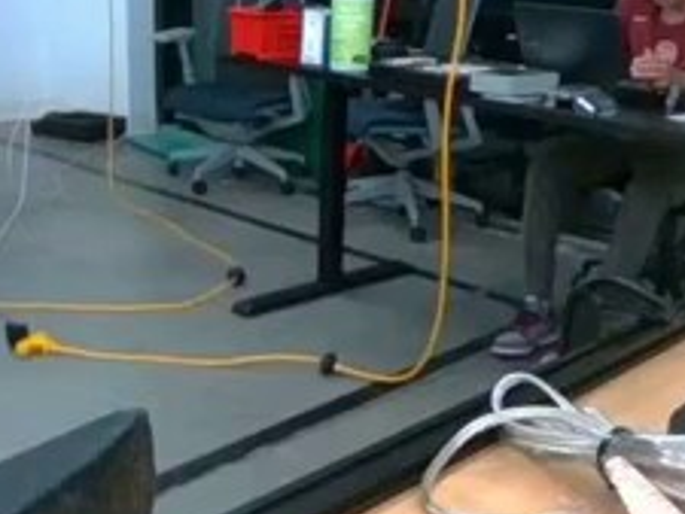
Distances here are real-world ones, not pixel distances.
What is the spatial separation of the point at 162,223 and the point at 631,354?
2.875m

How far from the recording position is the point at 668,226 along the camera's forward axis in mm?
2345

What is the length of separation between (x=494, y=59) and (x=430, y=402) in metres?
0.951

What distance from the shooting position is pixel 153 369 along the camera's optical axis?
2271 millimetres

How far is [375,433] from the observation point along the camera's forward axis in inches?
79.46

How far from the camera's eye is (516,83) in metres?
2.189

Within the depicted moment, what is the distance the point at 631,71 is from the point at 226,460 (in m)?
1.263

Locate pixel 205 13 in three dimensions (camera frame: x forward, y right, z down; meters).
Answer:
(4.180, -0.553, -1.004)

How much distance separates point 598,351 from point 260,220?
2857mm

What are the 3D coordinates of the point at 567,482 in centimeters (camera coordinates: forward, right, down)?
(47.5, 11.2, 11.1)

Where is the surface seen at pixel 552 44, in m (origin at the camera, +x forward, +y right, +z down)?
(2.282, 0.494, -0.496)

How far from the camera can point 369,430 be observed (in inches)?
80.05

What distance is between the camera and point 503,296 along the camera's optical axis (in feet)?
9.234

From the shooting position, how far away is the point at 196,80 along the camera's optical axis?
423.8cm

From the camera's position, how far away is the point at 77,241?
3.151 metres

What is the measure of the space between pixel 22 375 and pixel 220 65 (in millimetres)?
2174

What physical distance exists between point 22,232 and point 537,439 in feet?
9.590

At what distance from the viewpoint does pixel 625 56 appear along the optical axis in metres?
2.196
